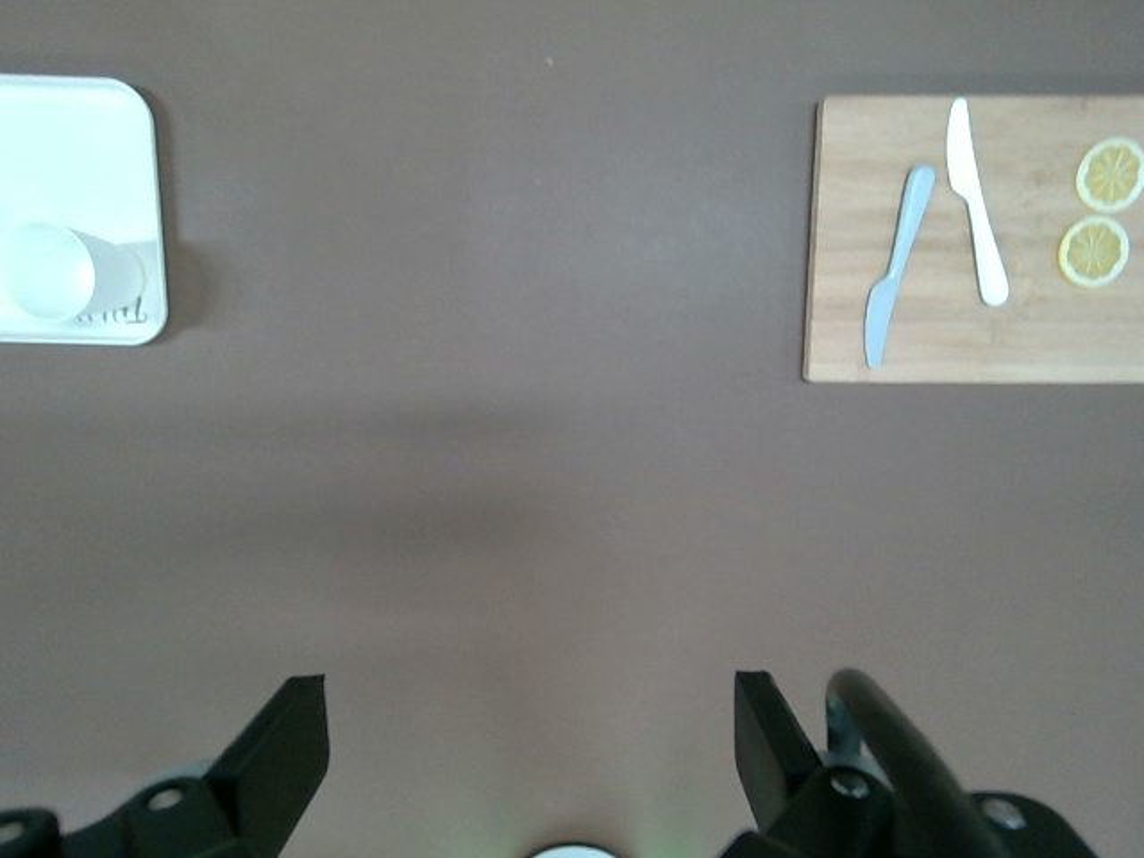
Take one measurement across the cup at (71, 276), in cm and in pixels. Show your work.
Physical span ≈ 7.3 cm
Endpoints: (71, 229), (71, 317)
Span in pixels = 317 − 229 = 88 px
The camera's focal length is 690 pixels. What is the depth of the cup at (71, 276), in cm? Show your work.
Depth = focal length × physical span ÷ span in pixels = 690 × 7.3 ÷ 88 = 57.2 cm
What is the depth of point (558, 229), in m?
0.606
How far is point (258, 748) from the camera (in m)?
0.118
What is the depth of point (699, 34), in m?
0.579
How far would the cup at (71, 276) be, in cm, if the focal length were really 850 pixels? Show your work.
Depth = focal length × physical span ÷ span in pixels = 850 × 7.3 ÷ 88 = 70.5 cm
